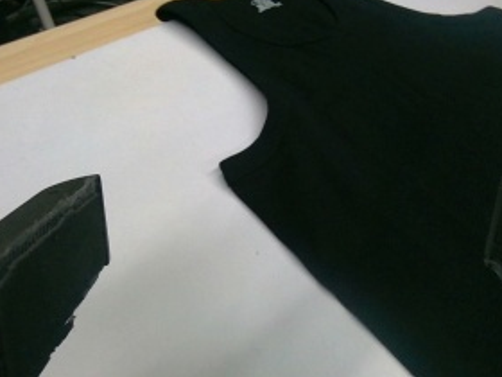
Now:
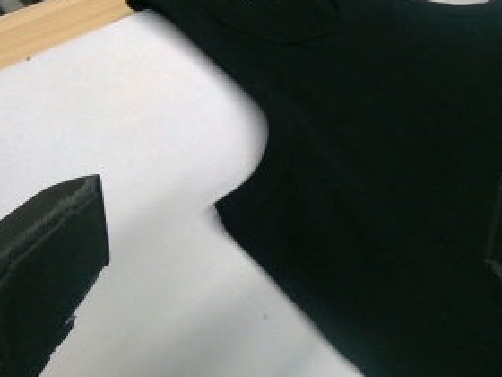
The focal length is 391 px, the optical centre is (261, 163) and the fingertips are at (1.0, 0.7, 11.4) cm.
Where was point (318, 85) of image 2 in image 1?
[314, 77]
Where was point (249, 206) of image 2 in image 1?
[249, 167]
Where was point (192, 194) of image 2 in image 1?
[201, 158]
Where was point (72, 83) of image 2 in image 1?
[107, 75]
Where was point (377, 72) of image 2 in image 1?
[368, 68]
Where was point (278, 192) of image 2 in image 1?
[274, 157]
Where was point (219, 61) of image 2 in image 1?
[231, 60]
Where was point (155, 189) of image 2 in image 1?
[170, 155]
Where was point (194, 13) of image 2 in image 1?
[212, 23]
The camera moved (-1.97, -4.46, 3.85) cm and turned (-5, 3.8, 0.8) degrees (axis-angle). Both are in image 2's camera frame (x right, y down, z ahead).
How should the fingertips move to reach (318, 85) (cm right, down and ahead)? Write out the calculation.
Match in image 1: (314, 77)
Lens distortion: small
With the camera's turn undone = (314, 77) rotated by (5, -3.8, -0.8) degrees = (287, 41)
Parallax in y = 41 − 85 = -44 px
Pixels from centre = 41 − 163 = -122 px
Depth = (focal length × move down − pixels from centre × move ahead) / parallax = (391 × (-4.46) − (-122) × 3.85) / (-44) = (-1743.86 − (-469.7)) / (-44) = -1274.16 / (-44) = 29.0 cm
Right of the camera = (x − centre x) × depth / focal length = (318 − 261) × 29.0 / 391 = 4.2 cm
Down from the camera = (y − centre y) × depth / focal length = (85 − 163) × 29.0 / 391 = -5.8 cm
From the fingertips = (right, down, depth) − fingertips = (4.2, -5.8, 29.0) − (1.0, 0.7, 11.4) = (3.2, -6.5, 17.6) cm
Would closing now pinch that exact spot? no
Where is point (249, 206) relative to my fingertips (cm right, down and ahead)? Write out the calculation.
Match in image 1: (249, 167)
Lens distortion: small
With the camera's turn undone = (249, 167) rotated by (5, -3.8, -0.8) degrees = (223, 133)
Parallax in y = 133 − 206 = -73 px
Pixels from centre = 133 − 163 = -30 px
Depth = (focal length × move down − pixels from centre × move ahead) / parallax = (391 × (-4.46) − (-30) × 3.85) / (-73) = (-1743.86 − (-115.5)) / (-73) = -1628.36 / (-73) = 22.3 cm
Right of the camera = (x − centre x) × depth / focal length = (249 − 261) × 22.3 / 391 = -0.7 cm
Down from the camera = (y − centre y) × depth / focal length = (206 − 163) × 22.3 / 391 = 2.5 cm
From the fingertips = (right, down, depth) − fingertips = (-0.7, 2.5, 22.3) − (1.0, 0.7, 11.4) = (-1.7, 1.8, 10.9) cm
Would closing now pinch that exact spot? no
